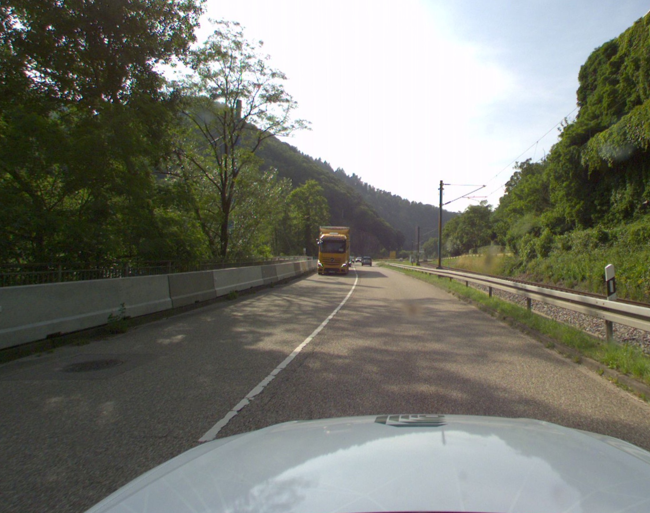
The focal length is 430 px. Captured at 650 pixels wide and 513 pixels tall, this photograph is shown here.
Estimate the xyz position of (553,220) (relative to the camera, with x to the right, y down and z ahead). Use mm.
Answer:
(19642, -3057, 33702)

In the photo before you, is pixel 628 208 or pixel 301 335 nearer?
pixel 301 335

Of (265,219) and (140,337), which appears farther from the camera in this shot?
(265,219)

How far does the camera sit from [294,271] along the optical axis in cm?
3017

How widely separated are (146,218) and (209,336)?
6795 millimetres

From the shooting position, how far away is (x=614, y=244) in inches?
716

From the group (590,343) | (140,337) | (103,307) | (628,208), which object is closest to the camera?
(590,343)

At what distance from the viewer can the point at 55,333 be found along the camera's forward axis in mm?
8509

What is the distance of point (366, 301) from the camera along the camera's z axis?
590 inches

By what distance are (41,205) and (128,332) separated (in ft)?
14.4

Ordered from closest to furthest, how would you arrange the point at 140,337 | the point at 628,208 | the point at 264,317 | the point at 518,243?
the point at 140,337
the point at 264,317
the point at 628,208
the point at 518,243

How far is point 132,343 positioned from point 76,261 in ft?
11.3

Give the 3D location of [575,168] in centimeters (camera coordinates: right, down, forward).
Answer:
(1818, -633, 2814)

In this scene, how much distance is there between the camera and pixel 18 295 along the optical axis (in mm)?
7901

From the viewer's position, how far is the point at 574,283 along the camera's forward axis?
19893 mm

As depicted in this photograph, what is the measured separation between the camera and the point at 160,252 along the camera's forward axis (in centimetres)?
1553

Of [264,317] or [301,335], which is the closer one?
[301,335]

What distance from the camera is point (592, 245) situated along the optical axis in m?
20.1

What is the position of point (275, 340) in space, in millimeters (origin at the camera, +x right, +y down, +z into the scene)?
(-818, 1540, 8219)

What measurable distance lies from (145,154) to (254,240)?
1133cm

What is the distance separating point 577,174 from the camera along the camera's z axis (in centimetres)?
2782

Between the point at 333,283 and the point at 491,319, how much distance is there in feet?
52.0

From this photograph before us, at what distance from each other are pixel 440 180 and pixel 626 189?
45.2 feet
